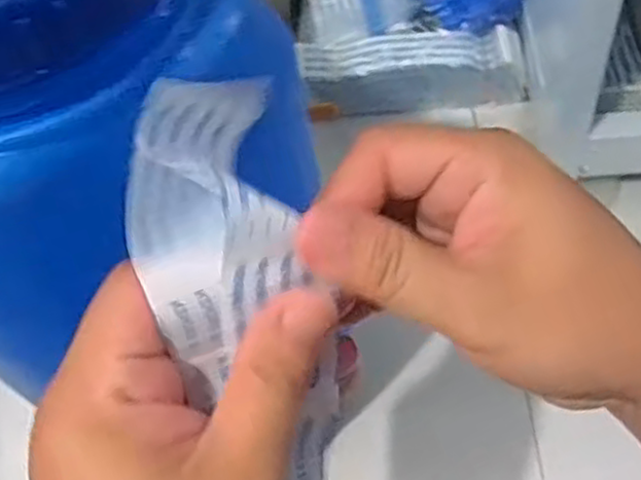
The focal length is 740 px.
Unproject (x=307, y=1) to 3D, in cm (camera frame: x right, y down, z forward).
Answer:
(-1.2, -23.6, 71.9)

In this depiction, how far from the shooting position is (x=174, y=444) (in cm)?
21.6

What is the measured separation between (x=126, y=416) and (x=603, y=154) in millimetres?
478

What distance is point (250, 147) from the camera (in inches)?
10.26

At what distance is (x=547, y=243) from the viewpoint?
222 millimetres

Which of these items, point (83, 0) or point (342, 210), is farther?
point (342, 210)

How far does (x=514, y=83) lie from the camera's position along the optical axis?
2.176 ft

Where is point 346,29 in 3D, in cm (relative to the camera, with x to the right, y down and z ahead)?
(2.5, -19.9, 68.6)

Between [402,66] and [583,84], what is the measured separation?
0.551 feet

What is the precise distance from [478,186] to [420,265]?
0.105ft

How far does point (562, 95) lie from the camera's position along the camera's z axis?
570 mm

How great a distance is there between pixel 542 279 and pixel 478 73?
1.538 feet

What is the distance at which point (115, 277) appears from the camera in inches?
8.83

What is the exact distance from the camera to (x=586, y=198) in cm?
23.4

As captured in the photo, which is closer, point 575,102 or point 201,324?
point 201,324

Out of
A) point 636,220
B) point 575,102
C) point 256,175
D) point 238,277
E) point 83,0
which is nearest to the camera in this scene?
point 83,0

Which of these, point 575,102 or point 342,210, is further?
point 575,102

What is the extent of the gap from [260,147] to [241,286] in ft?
0.207

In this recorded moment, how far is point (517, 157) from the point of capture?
9.18 inches

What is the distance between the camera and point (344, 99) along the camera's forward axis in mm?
673

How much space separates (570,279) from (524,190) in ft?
0.100

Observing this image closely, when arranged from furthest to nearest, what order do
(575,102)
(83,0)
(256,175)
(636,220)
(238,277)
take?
(636,220) → (575,102) → (256,175) → (238,277) → (83,0)

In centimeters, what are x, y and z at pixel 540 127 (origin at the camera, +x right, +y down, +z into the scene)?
(19.0, -9.7, 62.3)
